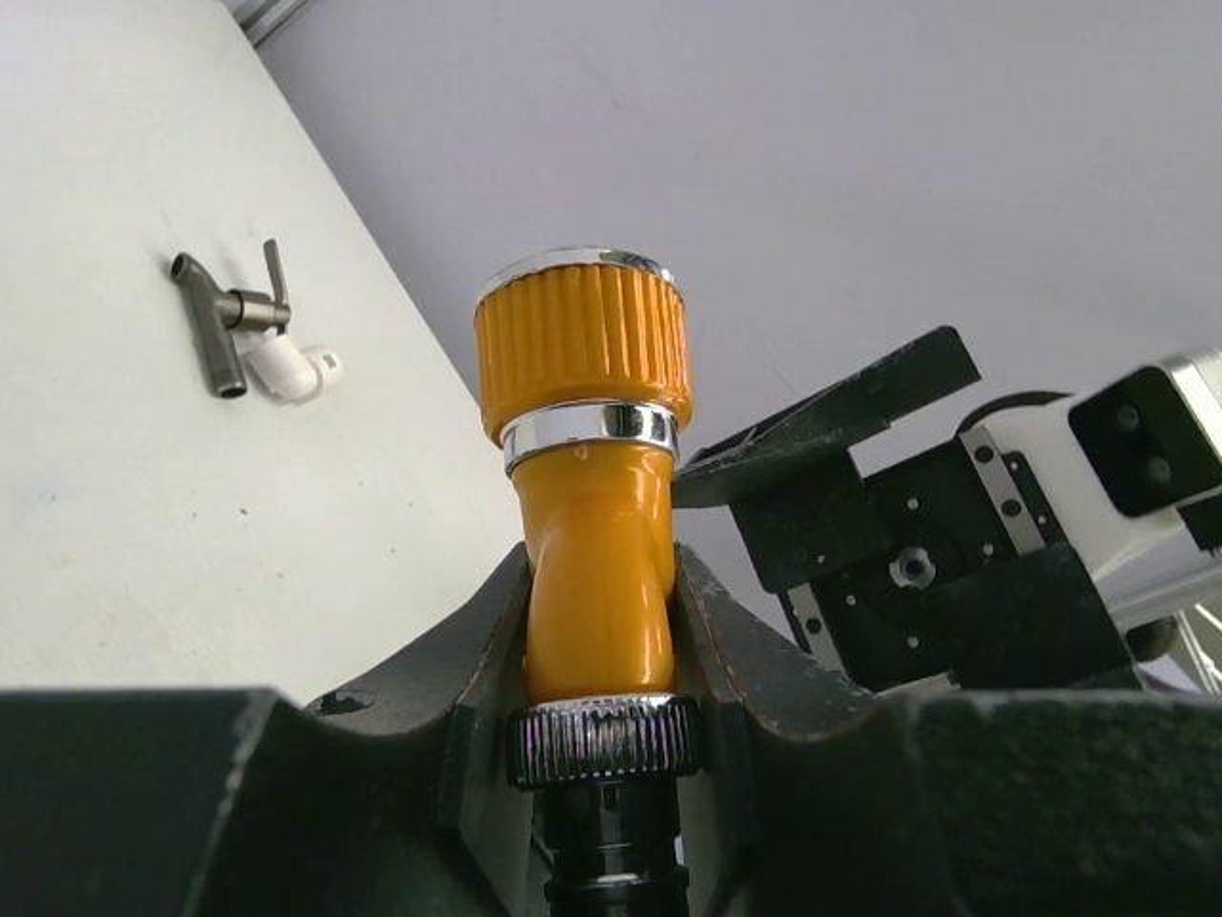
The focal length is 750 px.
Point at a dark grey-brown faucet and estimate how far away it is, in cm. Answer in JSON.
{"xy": [218, 310], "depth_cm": 51.3}
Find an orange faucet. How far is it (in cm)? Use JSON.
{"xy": [579, 325], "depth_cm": 12.1}
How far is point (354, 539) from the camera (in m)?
0.56
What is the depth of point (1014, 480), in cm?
25.5
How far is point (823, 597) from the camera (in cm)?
28.1
